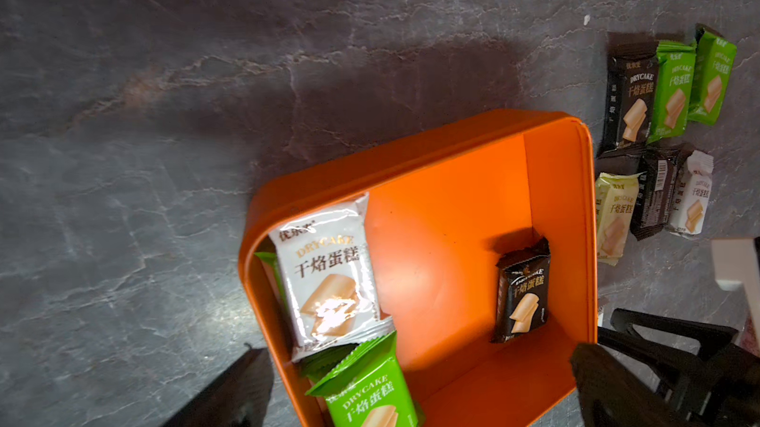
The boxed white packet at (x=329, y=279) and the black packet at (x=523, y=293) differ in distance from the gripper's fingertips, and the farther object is the black packet.
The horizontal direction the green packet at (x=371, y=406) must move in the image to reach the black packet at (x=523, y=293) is right.
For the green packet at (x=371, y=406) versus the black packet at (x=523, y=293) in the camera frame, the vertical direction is down.
